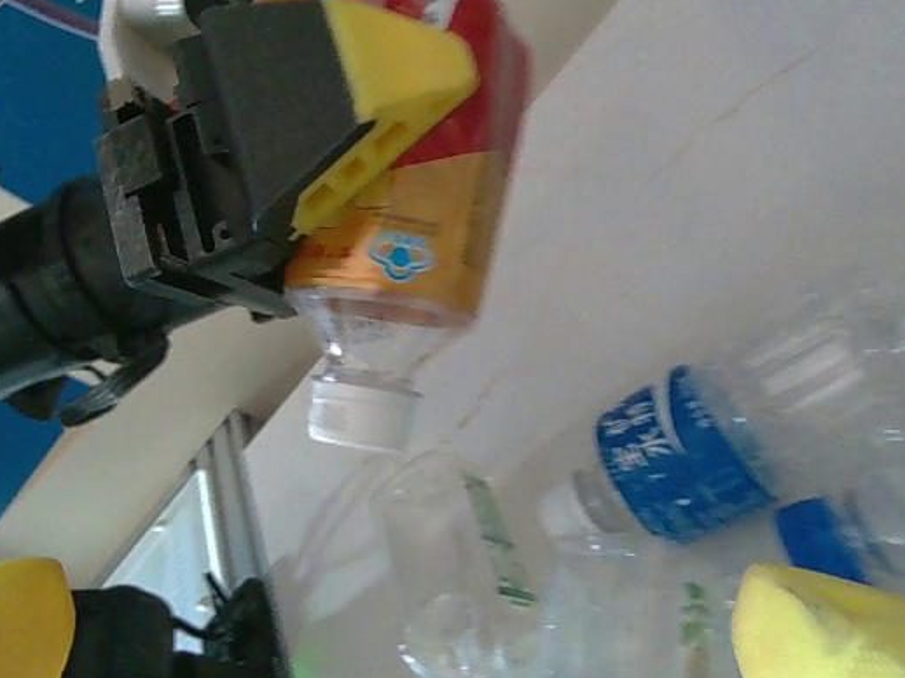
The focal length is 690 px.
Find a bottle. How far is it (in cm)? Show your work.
Location: (463, 594)
Edge pixels: (402, 619), (534, 599)
Size in the image = √((534 - 402)² + (619 - 599)²) = 134 px
Physical size ≈ 6.5 cm
Distance = focal length × physical size / size in the image = 690 × 6.5 / 134 = 33.5 cm
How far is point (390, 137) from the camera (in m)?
0.173
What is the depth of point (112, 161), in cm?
17.8
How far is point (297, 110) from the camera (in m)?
0.164
